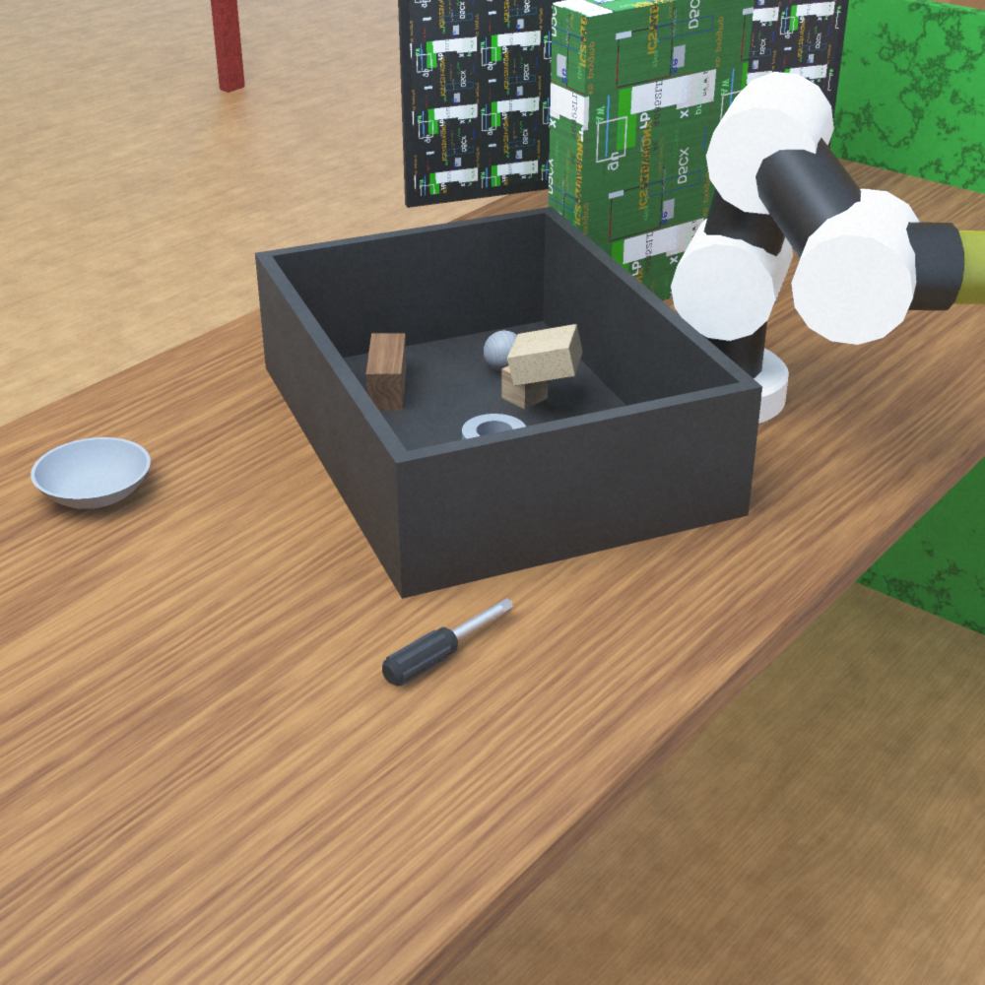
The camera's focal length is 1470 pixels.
viewer distance to point 747,511: 1.2 m
the bowl at 91,472 z distance from camera: 1.2 m
distance from camera to the block at 386,371: 1.3 m
point 868,636 observed depth: 2.1 m
point 400,531 camera distance: 1.1 m
farther item, point 516,555 vs point 824,437: point 824,437
